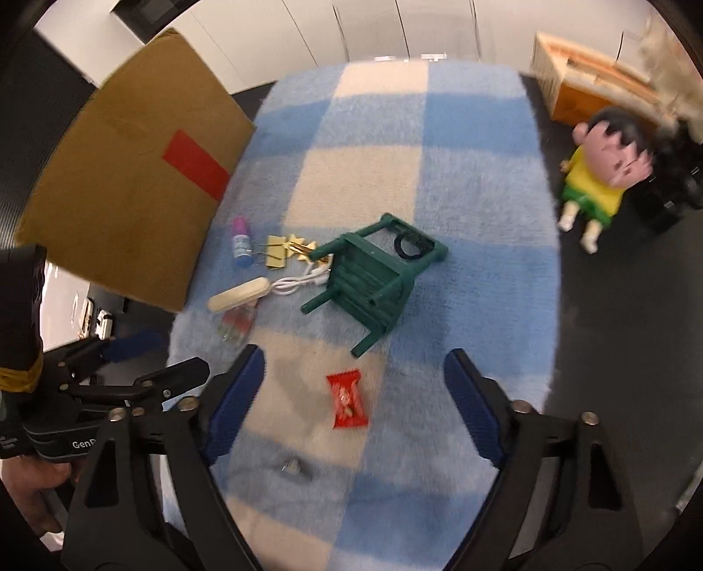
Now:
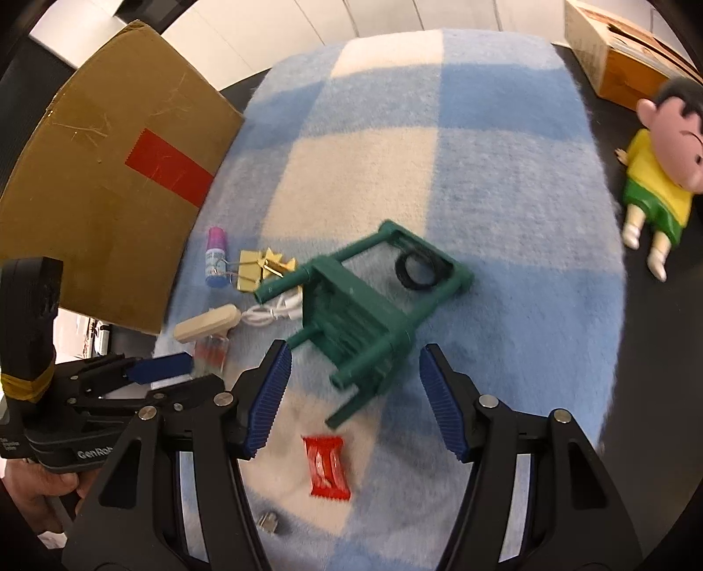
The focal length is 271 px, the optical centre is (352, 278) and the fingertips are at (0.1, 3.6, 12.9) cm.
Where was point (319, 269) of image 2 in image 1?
[349, 240]
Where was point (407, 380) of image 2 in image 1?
[406, 322]
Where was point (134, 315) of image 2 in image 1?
[160, 294]
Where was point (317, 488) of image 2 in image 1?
[339, 420]
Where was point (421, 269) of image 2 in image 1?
[411, 246]
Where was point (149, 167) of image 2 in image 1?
[181, 163]
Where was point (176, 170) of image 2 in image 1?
[202, 168]
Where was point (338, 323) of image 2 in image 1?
[355, 283]
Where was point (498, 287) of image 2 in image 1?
[465, 257]
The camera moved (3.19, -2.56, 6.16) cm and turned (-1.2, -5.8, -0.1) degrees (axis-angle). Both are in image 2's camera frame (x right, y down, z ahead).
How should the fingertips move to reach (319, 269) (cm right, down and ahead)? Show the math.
In image 1: (349, 240)
Lens distortion: small
With the camera's turn undone = (349, 240) rotated by (1.2, 5.8, 0.1) degrees = (377, 234)
Shift in x = 377 - 319 = 58 px
Pixels from centre = 377 - 352 = 25 px
Depth = (focal length × move right - pixels from centre × move ahead) / shift = (271 × 3.19 - 25 × 6.16) / 58 = (864.49 - 154) / 58 = 710.49 / 58 = 12.2 cm
Right of the camera = (x - centre x) × depth / focal length = (319 - 352) × 12.2 / 271 = -1.5 cm
Down from the camera = (y - centre y) × depth / focal length = (269 - 278) × 12.2 / 271 = -0.4 cm
Offset = (right, down, depth) - fingertips = (-1.5, -0.4, 12.2) - (0.1, 3.6, 12.9) = (-1.6, -4.0, -0.7) cm
Would closing now pinch that exact spot? no
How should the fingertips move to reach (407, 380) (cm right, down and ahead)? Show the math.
In image 1: (406, 322)
Lens distortion: small
With the camera's turn undone = (406, 322) rotated by (1.2, 5.8, 0.1) degrees = (435, 317)
Shift in y = 317 - 380 = -63 px
Pixels from centre = 317 - 278 = 39 px
Depth = (focal length × move down - pixels from centre × move ahead) / shift = (271 × (-2.56) - 39 × 6.16) / (-63) = (-693.76 - 240.24) / (-63) = -934 / (-63) = 14.8 cm
Right of the camera ≈ 3.2 cm
Down from the camera ≈ 6.0 cm
Offset = (right, down, depth) - fingertips = (3.2, 6.0, 14.8) - (0.1, 3.6, 12.9) = (3.1, 2.4, 1.9) cm
Would closing now pinch that exact spot? no
